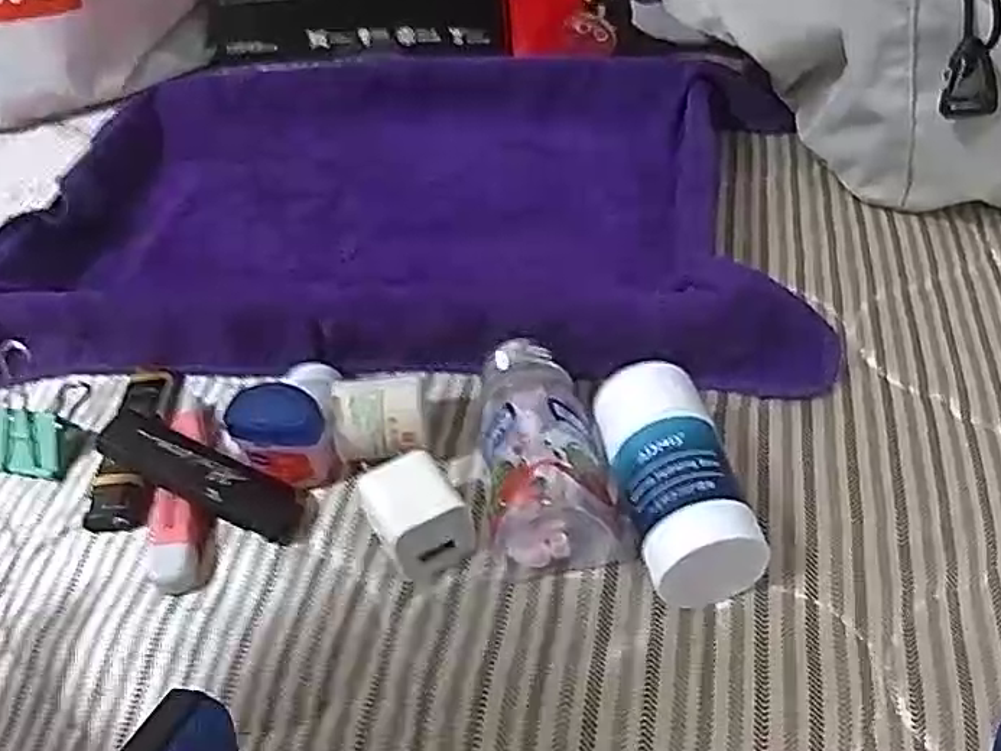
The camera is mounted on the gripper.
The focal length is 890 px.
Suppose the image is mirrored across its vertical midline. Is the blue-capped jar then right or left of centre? right
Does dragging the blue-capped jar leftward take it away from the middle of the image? yes
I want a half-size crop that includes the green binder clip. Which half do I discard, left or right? right
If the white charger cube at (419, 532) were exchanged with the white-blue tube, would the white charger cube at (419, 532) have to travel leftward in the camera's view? no
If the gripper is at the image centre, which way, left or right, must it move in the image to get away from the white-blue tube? left
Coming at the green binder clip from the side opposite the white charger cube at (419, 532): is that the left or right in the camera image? left
